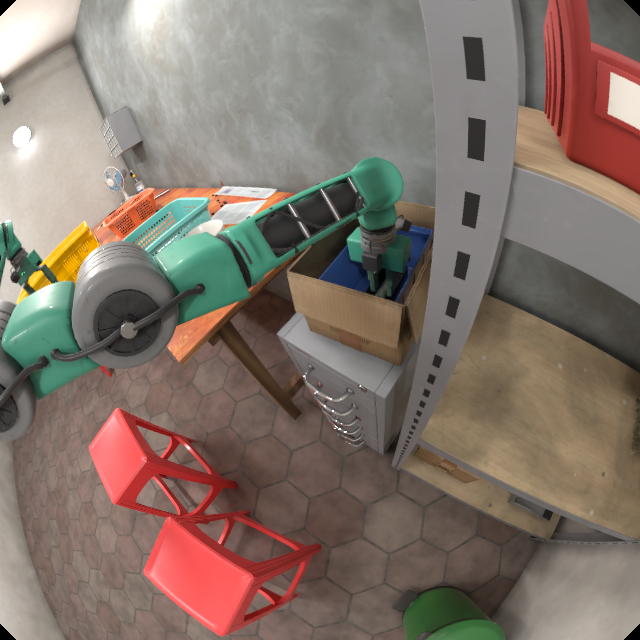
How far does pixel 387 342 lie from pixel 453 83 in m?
0.368

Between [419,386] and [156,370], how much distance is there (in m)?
1.630

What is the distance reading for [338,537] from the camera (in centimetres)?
74.1

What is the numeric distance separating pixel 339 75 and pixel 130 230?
4.131 ft

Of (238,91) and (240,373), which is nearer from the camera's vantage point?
(238,91)

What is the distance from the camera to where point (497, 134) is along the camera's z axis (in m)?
0.075

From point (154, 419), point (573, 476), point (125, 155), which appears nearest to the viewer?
point (573, 476)

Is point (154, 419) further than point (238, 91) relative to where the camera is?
Yes

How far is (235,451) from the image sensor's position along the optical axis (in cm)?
103.5

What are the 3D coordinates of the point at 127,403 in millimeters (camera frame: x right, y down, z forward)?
(-1211, 525, 1312)

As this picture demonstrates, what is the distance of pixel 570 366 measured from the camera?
0.414 metres

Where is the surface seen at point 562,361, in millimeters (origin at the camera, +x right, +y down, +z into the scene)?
(561, 96, 429)

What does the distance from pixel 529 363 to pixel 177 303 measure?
2.117 feet

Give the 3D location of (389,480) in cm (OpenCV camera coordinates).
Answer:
(25.9, 59.9, 84.6)

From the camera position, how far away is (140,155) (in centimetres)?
140.7

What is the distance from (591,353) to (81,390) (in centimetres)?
283.3

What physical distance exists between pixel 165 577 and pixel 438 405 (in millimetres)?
767

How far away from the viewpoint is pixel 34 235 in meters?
1.289

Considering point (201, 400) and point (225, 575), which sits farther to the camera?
point (201, 400)

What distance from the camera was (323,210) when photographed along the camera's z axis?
31.0cm

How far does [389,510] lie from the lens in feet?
2.531

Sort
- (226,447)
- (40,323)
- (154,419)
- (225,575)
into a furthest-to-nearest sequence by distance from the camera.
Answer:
(154,419) → (226,447) → (225,575) → (40,323)

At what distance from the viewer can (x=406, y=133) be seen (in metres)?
0.456
